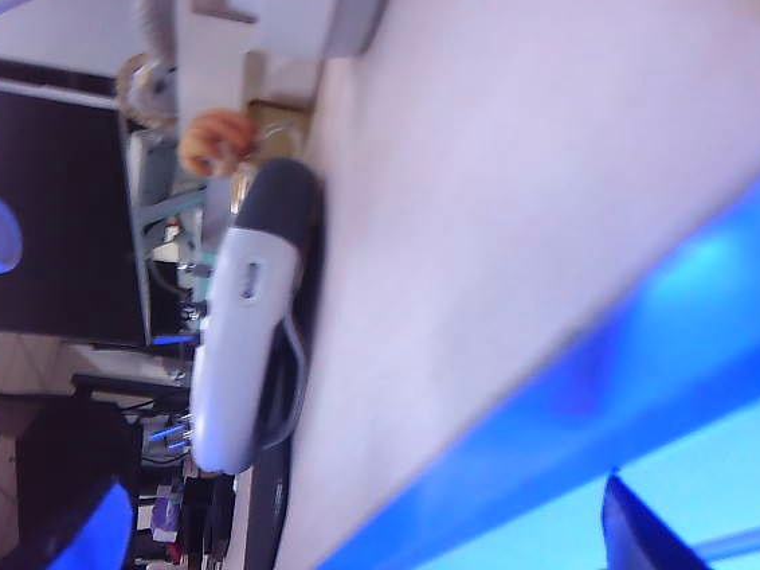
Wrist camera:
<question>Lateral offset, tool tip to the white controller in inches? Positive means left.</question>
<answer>+3.2</answer>
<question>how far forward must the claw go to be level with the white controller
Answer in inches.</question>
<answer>7.5</answer>
